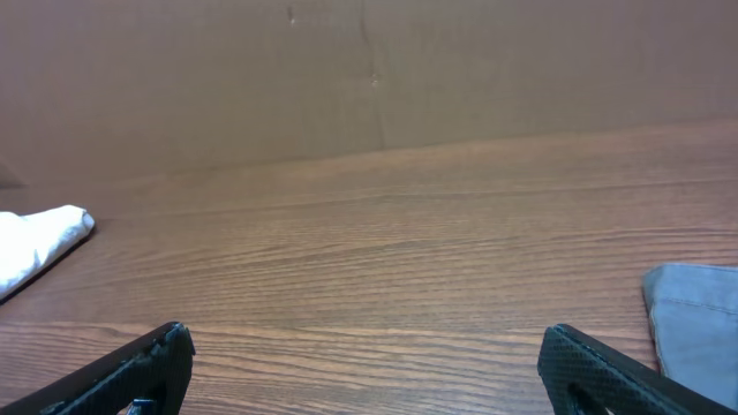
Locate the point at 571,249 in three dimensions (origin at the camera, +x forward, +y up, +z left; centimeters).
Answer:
(35.7, -4.2, -19.7)

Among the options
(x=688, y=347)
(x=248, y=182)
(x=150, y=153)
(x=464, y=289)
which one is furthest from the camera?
(x=150, y=153)

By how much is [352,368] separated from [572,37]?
0.498 m

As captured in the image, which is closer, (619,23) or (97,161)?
(619,23)

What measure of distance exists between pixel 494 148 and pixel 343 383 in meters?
0.423

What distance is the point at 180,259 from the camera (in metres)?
0.464

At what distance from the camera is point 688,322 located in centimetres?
24.5

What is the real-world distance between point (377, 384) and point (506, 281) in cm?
14.8

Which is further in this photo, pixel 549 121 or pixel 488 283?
pixel 549 121

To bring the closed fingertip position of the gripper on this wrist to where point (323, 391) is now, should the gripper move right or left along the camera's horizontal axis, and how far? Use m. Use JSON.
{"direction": "left", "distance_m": 0.031}

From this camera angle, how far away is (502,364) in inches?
10.62

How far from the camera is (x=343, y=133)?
62.7 cm

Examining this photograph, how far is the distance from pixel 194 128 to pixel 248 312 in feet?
1.425

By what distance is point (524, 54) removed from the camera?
0.517 metres

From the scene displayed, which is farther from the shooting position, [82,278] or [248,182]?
[248,182]

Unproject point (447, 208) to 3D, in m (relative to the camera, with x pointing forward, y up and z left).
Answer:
(0.455, -0.002, -0.100)

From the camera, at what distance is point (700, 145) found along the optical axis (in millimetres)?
471

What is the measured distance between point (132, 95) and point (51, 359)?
18.15 inches

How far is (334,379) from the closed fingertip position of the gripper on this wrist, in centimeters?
21.4

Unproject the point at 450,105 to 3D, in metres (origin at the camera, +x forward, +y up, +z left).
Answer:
(0.573, 0.154, -0.130)

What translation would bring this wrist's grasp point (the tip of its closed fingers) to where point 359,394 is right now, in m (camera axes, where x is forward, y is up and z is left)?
(0.176, -0.102, 0.005)

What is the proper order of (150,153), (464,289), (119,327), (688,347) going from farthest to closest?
1. (150,153)
2. (119,327)
3. (464,289)
4. (688,347)

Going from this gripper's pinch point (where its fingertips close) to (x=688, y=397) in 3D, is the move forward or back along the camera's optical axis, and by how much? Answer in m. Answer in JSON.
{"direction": "back", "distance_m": 0.036}

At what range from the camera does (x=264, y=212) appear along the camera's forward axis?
1.740 feet

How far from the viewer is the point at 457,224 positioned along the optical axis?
424mm

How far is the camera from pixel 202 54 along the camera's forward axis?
0.588 meters

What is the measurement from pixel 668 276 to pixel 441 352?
0.180 meters
